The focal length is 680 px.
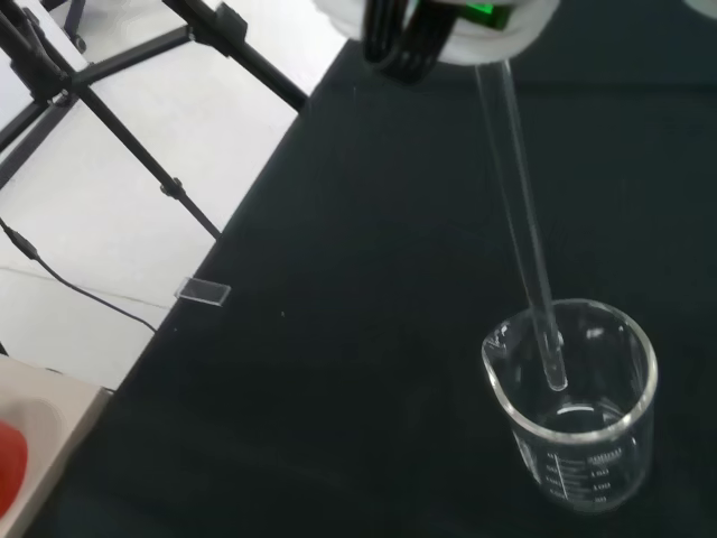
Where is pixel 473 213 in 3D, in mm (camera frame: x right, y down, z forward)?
(81, -41, 495)

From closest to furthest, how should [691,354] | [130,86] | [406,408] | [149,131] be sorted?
[691,354]
[406,408]
[149,131]
[130,86]

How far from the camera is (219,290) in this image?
52.9cm

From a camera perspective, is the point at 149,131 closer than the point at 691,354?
No

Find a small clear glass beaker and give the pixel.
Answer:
(577,411)

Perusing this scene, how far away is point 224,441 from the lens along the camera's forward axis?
445 mm

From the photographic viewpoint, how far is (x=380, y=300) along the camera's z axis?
47.4 cm

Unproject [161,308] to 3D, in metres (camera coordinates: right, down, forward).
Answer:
(-0.479, 0.094, 1.645)

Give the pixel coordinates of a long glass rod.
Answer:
(521,230)

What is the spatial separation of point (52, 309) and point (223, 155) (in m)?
0.609

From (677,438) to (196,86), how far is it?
206.1 centimetres

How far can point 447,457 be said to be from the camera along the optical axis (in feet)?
1.279

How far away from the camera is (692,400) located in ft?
1.202

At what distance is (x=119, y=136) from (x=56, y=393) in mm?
580

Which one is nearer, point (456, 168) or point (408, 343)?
point (408, 343)

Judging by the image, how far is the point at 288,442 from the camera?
16.89 inches

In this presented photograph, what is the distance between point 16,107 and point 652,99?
2.195 meters

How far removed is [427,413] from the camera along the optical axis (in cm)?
41.0

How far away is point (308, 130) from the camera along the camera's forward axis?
0.615 metres
